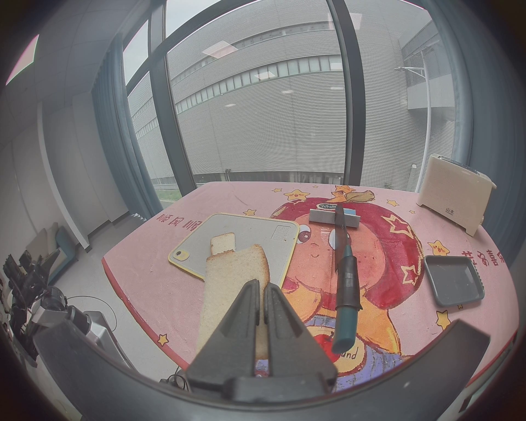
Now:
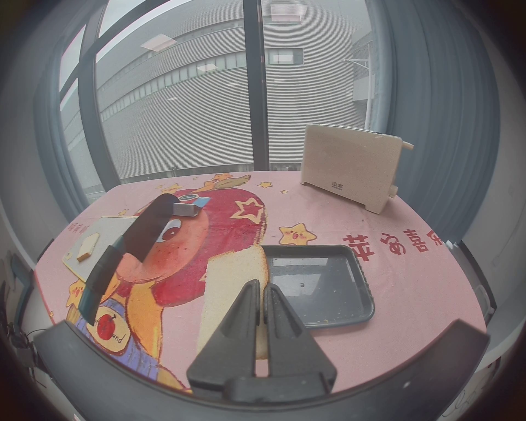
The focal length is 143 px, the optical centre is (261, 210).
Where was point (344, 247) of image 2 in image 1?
[467, 258]
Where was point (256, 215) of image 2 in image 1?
[408, 231]
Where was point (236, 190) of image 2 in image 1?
[372, 206]
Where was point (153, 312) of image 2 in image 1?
[379, 316]
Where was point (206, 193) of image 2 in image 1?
[345, 204]
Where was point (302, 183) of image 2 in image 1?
[420, 205]
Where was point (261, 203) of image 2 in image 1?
[403, 221]
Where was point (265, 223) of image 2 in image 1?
[417, 238]
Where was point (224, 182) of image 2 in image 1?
[352, 195]
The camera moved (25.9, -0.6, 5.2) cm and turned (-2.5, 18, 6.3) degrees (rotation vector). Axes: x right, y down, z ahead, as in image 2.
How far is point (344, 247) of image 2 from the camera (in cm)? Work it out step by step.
In image 1: (467, 258)
Lens distortion: too large to triangulate
Depth ≈ 18.4 cm
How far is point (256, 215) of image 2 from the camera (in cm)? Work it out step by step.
In image 1: (408, 231)
Lens distortion: too large to triangulate
Depth ≈ 27.9 cm
